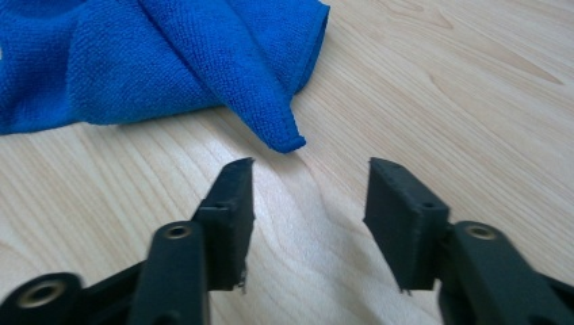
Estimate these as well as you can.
### So which is further, point 317,264 or point 354,53?
Point 354,53 sits farther back.

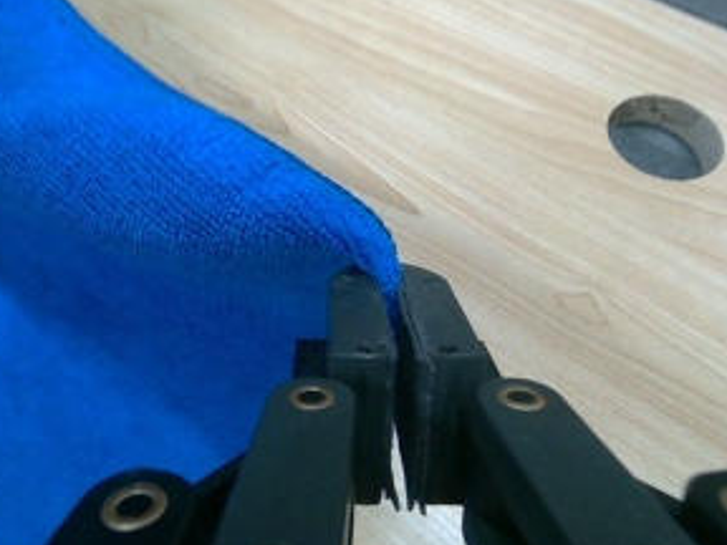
### So which is further, point 521,114 or point 299,185?
Point 521,114 sits farther back.

